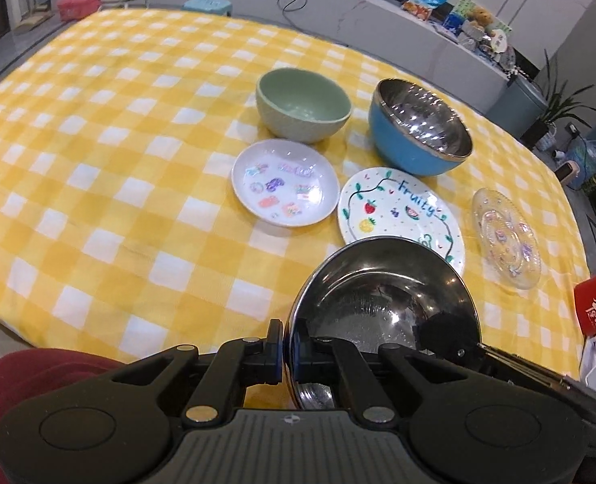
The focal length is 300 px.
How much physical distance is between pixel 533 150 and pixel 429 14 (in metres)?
1.13

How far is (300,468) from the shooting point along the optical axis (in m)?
0.04

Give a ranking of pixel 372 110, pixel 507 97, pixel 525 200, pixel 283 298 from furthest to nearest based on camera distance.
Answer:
pixel 507 97, pixel 525 200, pixel 372 110, pixel 283 298

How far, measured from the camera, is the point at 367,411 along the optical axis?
5.9 centimetres

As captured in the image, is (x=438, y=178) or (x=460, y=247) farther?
(x=438, y=178)

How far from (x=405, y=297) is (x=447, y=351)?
0.149ft

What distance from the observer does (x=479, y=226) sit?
1.048 feet

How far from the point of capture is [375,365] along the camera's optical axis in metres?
0.09

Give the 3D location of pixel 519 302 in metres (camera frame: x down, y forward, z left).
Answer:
(0.071, 0.293, -0.275)

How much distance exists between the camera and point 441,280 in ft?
0.58

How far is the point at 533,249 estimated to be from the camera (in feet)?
1.12

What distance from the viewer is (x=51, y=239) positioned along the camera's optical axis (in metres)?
0.19

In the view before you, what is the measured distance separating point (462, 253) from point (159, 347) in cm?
29.0

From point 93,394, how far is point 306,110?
0.32 m

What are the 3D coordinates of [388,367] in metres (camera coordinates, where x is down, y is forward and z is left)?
(0.039, 0.087, -0.029)

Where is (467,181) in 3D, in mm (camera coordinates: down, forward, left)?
(-86, 366, -235)

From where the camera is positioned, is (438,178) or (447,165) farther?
(438,178)

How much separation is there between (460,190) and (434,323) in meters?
0.24

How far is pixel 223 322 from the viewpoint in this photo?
0.20 meters

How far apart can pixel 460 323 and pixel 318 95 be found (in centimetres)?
26.3

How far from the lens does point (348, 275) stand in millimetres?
179

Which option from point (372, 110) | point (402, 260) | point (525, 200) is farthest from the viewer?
point (525, 200)

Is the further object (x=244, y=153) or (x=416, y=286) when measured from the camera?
(x=244, y=153)
